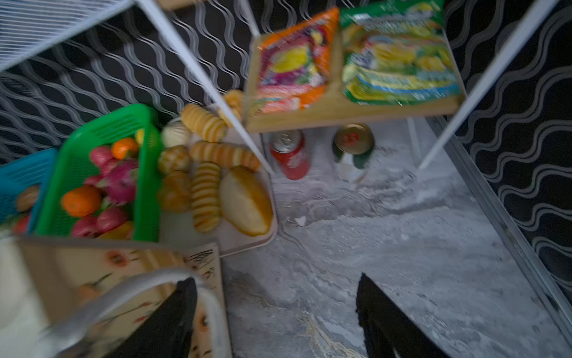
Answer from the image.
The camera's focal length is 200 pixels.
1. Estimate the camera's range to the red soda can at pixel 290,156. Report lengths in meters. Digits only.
0.337
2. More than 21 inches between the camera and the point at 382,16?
No.
